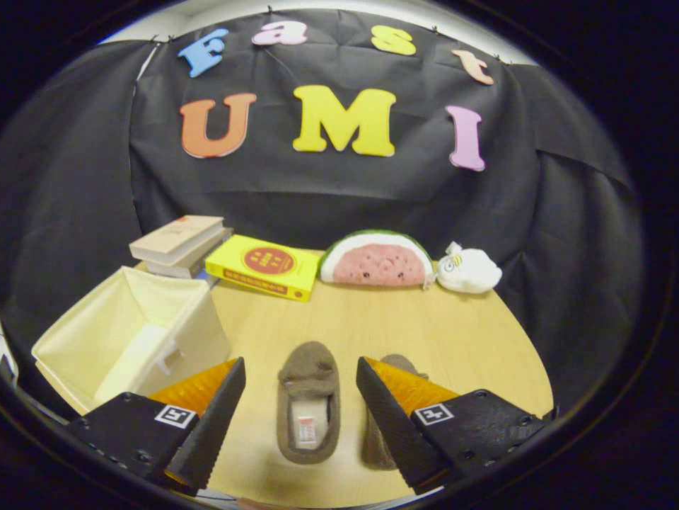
### Can you estimate how far the cream storage box at pixel (131, 337) is from the wooden bench at pixel (455, 332)? Answer in inches. Number only.
26.7

### For this image, determine the depth of the wooden bench at pixel (455, 332). Answer in inches. Number only.
17.2

### the cream storage box at pixel (131, 337) further than 5.6 in from cam
yep

